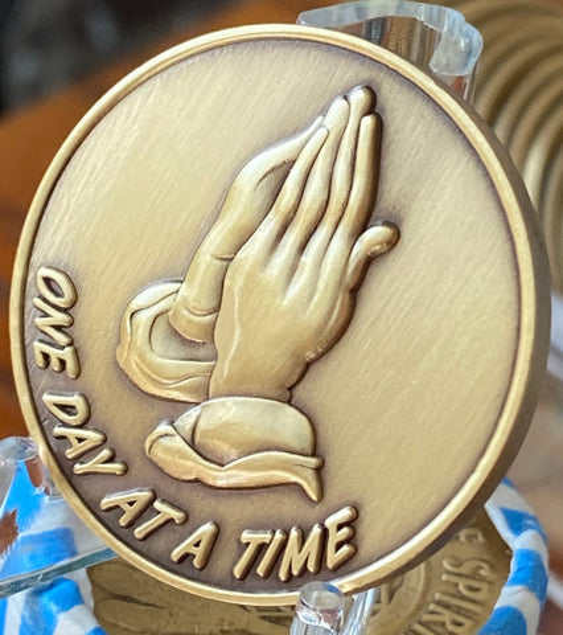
1. depth of the praying hands relief seen at (263, 306)
(A) 0.097 m
(B) 0.140 m
A
2. how far is it the praying hands relief seen at (263, 306) to the bronze medallion seen at (278, 312)
0.001 m
3. Let me know the depth of the bronze medallion seen at (278, 312).
(A) 0.233 m
(B) 0.097 m
(C) 0.150 m
B
4. What's the distance from my viewpoint to the point at (398, 503)?
(A) 0.010 m
(B) 0.044 m
(C) 0.093 m
(D) 0.021 m
C
5. The point at (398, 503) is how far from the point at (461, 275)?
0.013 m
6. Would you say the point at (461, 275) lies more than 0.2 m from where the camera is?
(A) Yes
(B) No
B
